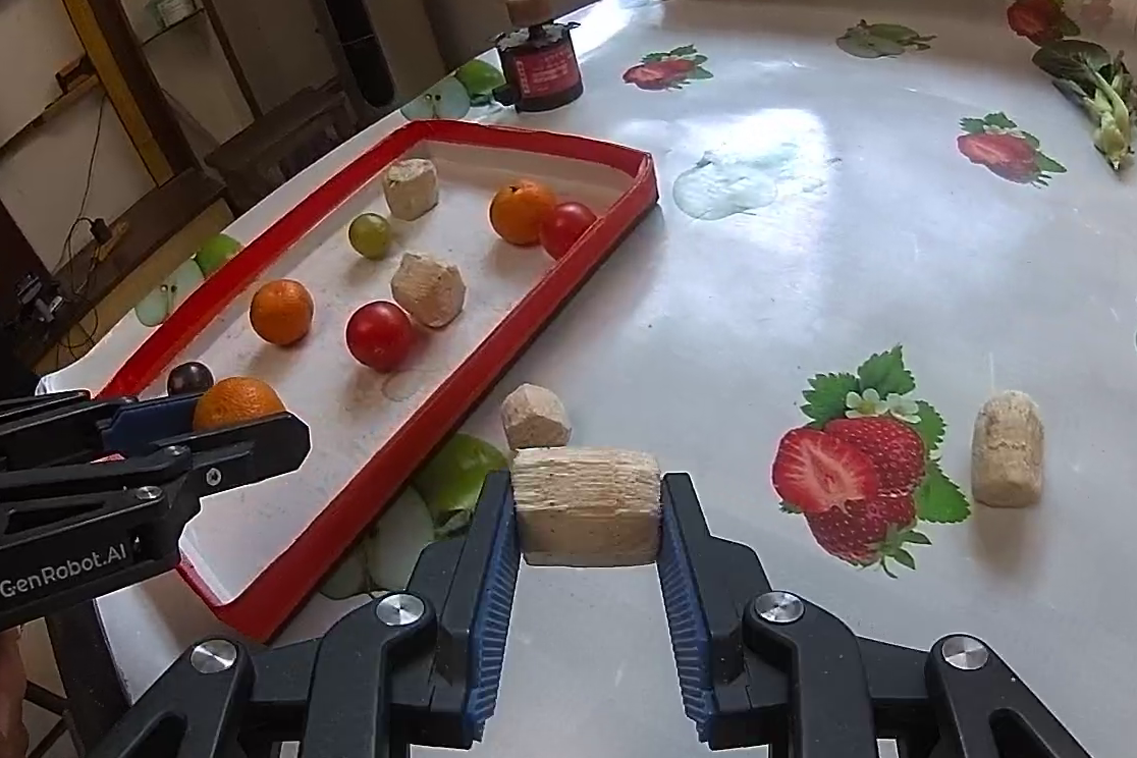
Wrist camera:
If this photo were cropped to just its right half, would most of the tray located at (x=258, y=549) survive the crop?
no
Moving straight at a fixed speed, which of the beige block located at (x=586, y=507) or the cork lid would take the camera fewer seconds to touch?
the beige block
A list sorted from nearest to farthest from the camera puts the beige block located at (x=586, y=507) before the cork lid. Is that order wrong or correct?
correct
Measuring in pixels up from the bottom edge of the photo, is the cork lid at a greater height than the beige block located at (x=586, y=507)?
yes
